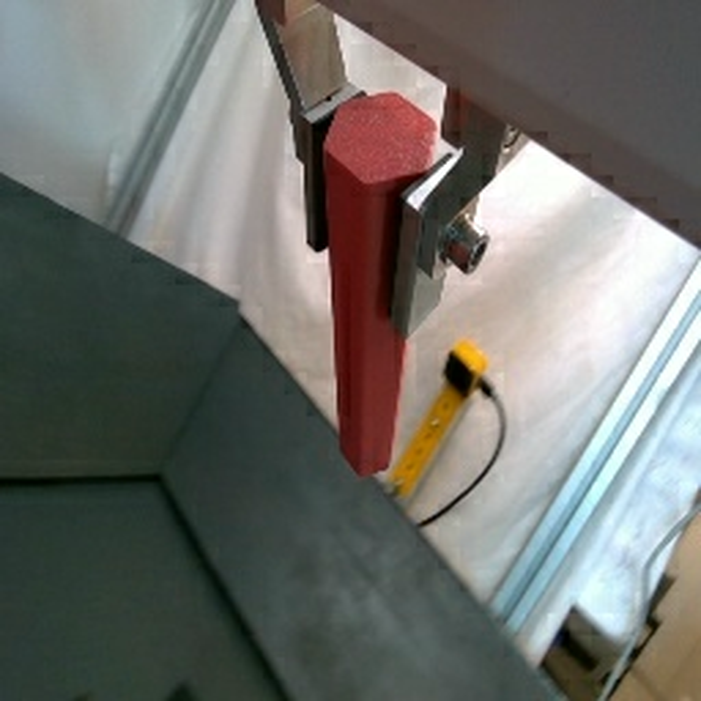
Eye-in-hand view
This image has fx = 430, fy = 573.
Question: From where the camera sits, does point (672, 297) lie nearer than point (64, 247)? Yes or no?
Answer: no

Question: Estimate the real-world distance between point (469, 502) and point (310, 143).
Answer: approx 533 mm

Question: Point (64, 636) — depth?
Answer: Roughly 320 mm.

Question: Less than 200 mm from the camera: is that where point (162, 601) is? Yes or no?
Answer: no

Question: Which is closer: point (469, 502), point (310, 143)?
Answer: Point (310, 143), it seems.

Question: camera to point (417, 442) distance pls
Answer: Point (417, 442) sits about 589 mm away.

